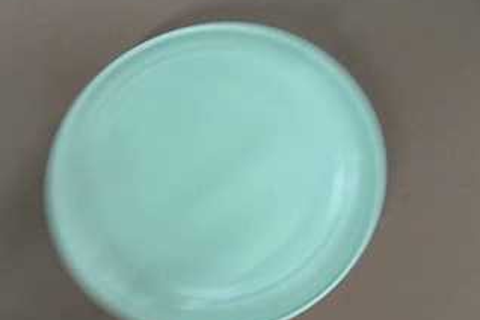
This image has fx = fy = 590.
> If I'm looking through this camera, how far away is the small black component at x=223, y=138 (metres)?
no small black component in this image
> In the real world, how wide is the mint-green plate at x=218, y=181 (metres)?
0.205 metres
